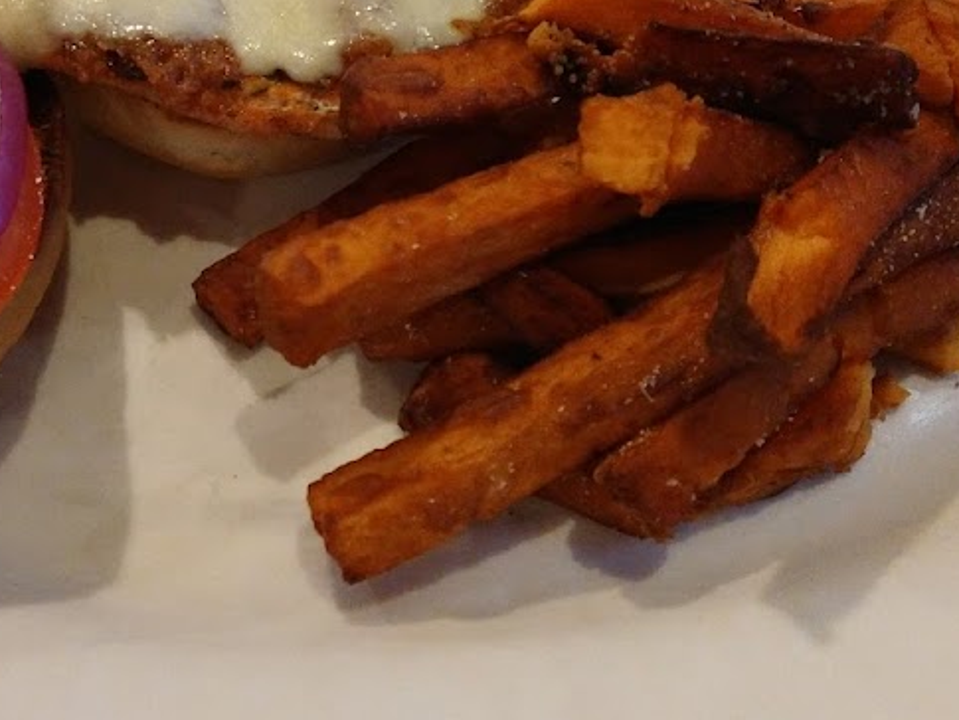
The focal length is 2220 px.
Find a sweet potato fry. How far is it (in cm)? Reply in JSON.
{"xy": [507, 216], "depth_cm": 33.3}
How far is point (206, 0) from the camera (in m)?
0.37
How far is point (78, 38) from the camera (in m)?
0.37
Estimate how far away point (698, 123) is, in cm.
32.5
